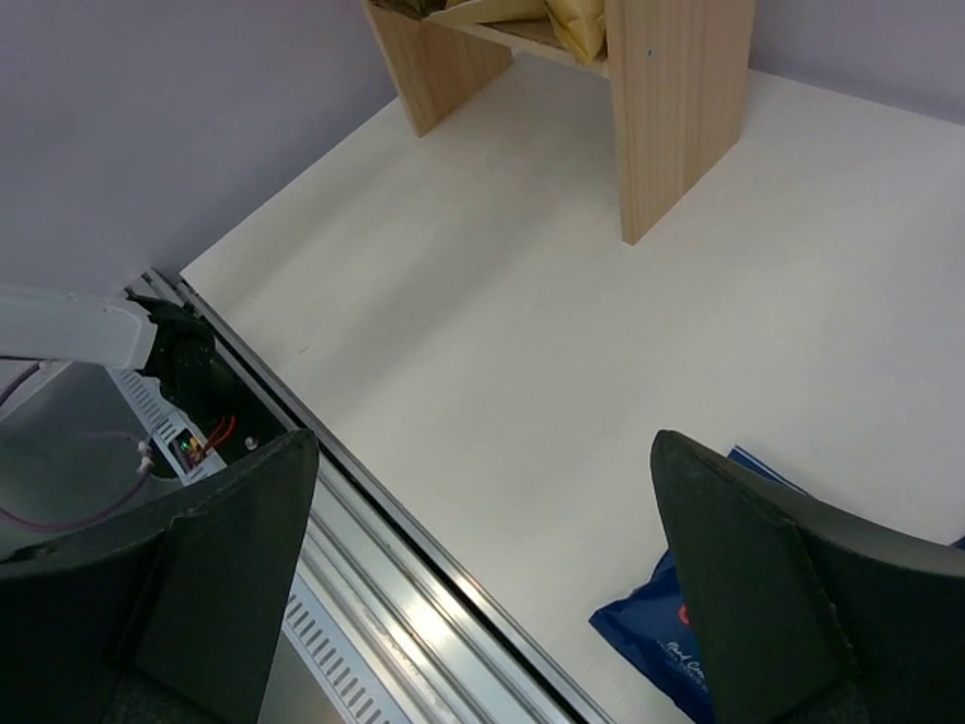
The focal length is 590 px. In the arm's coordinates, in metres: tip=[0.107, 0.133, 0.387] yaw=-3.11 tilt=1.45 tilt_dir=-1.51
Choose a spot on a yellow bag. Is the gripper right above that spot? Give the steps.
Yellow bag: at (591, 33)
Where the gripper would land: (610, 652)
Error right in the image ≈ 0.056 m (measured parallel to the ground, though from here the point appears left of the landing spot)
Error up in the image ≈ 0.416 m
Image right, in the arm's axes = (cos(yaw), sin(yaw)) = (cos(-3.11), sin(-3.11)) = (-1.000, -0.032)
Image up, in the arm's axes = (-sin(yaw), cos(yaw)) = (0.032, -1.000)
Move = error right * image right + error up * image up = 0.056 * (-1.000, -0.032) + 0.416 * (0.032, -1.000) = (-0.043, -0.418) m
Target = tip + move = (0.107, 0.133) + (-0.043, -0.418) = (0.064, -0.285) m
Length of the move = sqrt((-0.043)^2 + (-0.418)^2) = 0.420 m
Lined up (within 0.02 m)? 0.420 >= 0.02, so no
